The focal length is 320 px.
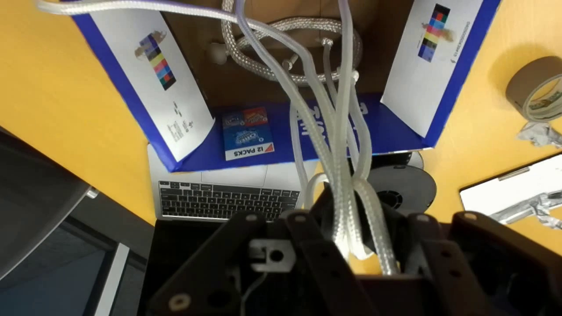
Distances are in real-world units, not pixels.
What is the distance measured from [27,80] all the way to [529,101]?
2.423ft

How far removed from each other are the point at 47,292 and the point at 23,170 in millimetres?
2383

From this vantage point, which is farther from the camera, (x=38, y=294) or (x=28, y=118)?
(x=38, y=294)

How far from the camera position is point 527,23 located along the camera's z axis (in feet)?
1.471

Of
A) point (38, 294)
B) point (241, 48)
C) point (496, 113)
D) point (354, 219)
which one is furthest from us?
point (38, 294)

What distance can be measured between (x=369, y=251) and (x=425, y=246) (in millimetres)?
45

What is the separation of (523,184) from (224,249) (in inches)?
30.71

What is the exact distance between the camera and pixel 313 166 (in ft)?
1.929

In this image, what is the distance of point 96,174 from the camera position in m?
0.589

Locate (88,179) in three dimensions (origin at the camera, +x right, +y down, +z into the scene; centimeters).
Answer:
(-35.7, 3.7, 59.6)

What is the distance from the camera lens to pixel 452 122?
559mm

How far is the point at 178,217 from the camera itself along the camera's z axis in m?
0.673

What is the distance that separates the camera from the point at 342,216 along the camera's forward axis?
0.142 m

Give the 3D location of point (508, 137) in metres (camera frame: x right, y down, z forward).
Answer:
(0.415, -0.042, 0.592)

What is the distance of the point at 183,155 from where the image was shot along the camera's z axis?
290 mm

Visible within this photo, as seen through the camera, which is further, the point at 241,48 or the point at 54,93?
the point at 54,93

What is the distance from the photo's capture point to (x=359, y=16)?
1.363ft
